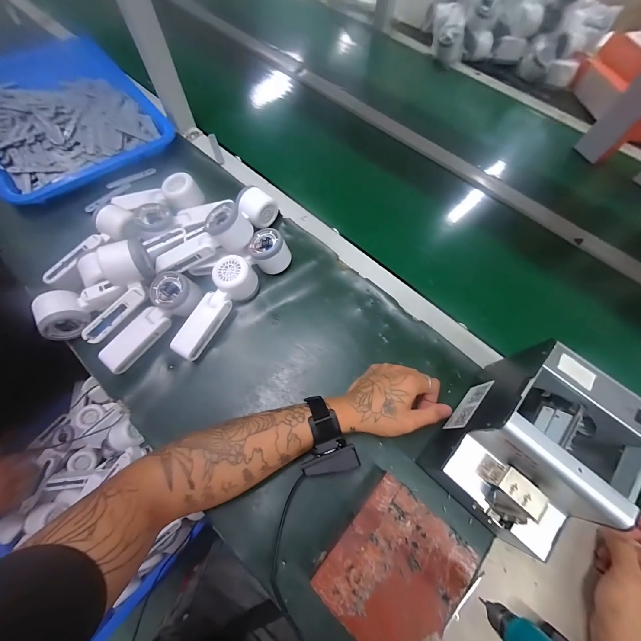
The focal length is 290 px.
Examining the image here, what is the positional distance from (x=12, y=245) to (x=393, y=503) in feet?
2.280

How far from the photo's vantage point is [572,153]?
0.662 m

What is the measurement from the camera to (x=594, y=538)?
0.352 meters

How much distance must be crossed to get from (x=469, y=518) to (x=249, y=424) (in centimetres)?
30.0

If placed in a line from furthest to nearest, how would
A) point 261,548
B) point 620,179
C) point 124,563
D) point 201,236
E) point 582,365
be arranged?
1. point 620,179
2. point 201,236
3. point 261,548
4. point 582,365
5. point 124,563

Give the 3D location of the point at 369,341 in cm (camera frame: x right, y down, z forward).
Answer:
(7.7, 3.4, 45.3)

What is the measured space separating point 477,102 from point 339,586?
3.640ft

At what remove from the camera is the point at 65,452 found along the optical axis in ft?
2.079

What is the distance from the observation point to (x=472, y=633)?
316mm

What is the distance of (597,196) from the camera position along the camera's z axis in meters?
0.665

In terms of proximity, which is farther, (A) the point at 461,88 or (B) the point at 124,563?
(A) the point at 461,88

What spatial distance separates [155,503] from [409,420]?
0.932 feet

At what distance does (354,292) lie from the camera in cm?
47.7

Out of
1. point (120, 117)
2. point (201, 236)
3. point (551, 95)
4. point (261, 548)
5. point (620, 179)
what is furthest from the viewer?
point (551, 95)

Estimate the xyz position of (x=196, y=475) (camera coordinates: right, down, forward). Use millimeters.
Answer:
(-133, 166, 309)

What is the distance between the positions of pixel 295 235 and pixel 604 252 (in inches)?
22.33

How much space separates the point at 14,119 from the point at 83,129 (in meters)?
0.121

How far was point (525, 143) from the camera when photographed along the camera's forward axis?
776mm

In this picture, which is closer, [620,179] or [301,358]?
[301,358]

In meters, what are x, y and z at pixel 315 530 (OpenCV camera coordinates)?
(-0.006, 0.260, 0.357)

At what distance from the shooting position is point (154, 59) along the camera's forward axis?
50.6cm

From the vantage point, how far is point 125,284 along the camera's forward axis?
0.402 meters

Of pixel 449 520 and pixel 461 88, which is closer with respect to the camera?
pixel 449 520
